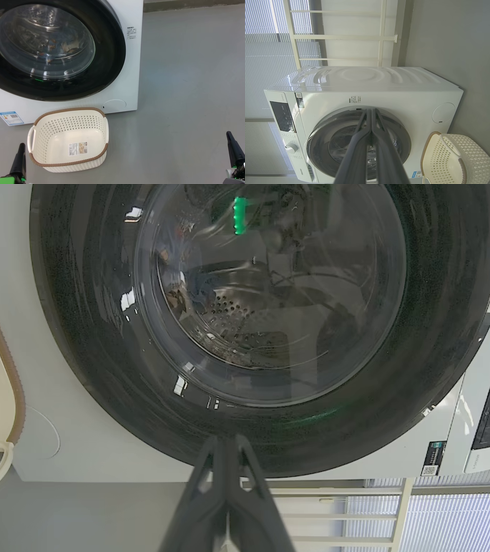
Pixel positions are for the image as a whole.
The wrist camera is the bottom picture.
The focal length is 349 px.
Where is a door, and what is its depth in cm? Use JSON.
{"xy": [100, 346], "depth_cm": 38.5}
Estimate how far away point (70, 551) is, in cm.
73.9
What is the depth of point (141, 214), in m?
0.355
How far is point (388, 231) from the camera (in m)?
0.345
